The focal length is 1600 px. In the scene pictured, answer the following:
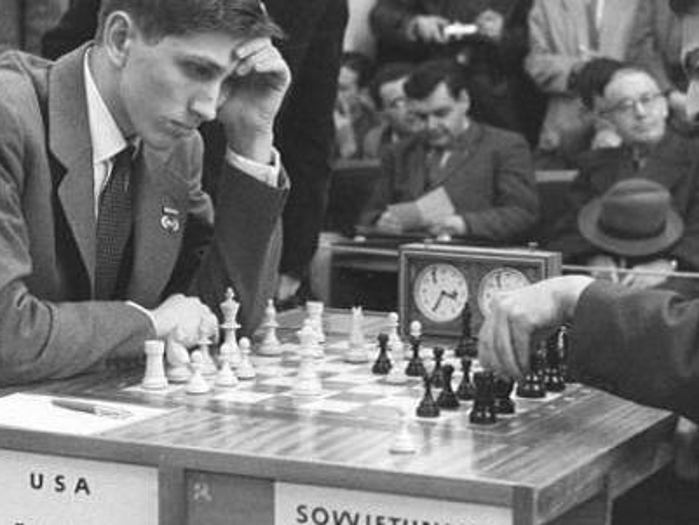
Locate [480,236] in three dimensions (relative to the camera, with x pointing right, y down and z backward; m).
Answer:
(0.50, -0.10, -6.10)

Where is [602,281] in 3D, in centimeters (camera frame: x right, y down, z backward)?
(37, 3, -233)

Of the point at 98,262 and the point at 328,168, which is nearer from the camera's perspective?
the point at 98,262

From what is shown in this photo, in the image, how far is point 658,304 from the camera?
7.15ft

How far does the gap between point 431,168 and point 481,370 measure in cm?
398

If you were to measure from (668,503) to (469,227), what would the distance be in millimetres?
2839

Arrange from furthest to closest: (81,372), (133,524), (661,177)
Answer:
1. (661,177)
2. (81,372)
3. (133,524)

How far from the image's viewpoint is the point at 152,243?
9.89ft

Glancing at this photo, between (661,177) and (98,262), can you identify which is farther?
(661,177)

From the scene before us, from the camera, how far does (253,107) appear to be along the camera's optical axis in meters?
3.23

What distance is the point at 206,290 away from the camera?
327 cm

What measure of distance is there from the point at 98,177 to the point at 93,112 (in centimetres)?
12

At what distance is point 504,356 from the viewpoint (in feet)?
7.70

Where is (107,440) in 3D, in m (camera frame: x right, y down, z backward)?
(-0.33, 0.24, -2.22)

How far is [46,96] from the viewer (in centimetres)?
282

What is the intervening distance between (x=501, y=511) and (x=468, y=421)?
16.3 inches

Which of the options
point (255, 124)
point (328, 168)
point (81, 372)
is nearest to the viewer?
point (81, 372)

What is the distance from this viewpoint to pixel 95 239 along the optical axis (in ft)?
9.32

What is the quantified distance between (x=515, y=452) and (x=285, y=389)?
0.58m

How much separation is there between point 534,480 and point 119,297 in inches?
48.7

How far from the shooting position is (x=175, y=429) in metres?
2.30

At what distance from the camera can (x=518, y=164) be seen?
20.8ft

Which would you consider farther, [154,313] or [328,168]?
[328,168]
